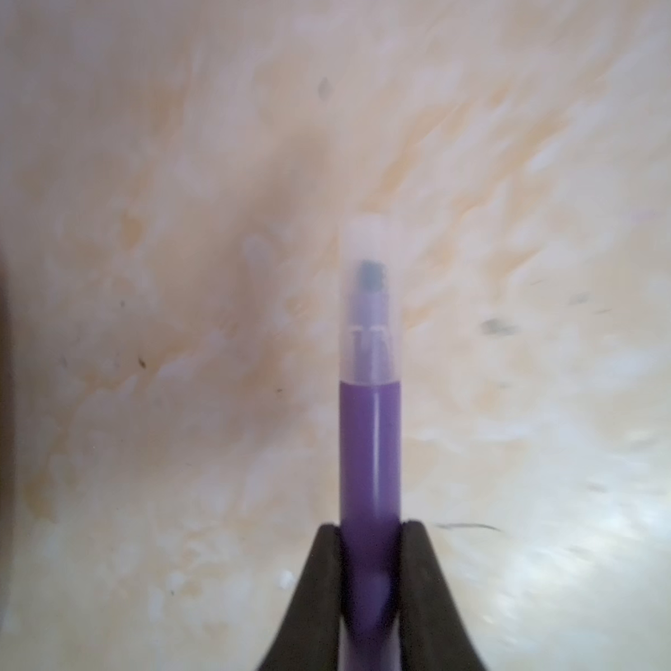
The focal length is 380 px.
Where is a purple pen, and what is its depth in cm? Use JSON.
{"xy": [371, 565], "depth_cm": 7.6}
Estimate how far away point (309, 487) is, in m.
0.152
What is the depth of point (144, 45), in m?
0.157
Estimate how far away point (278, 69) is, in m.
0.153
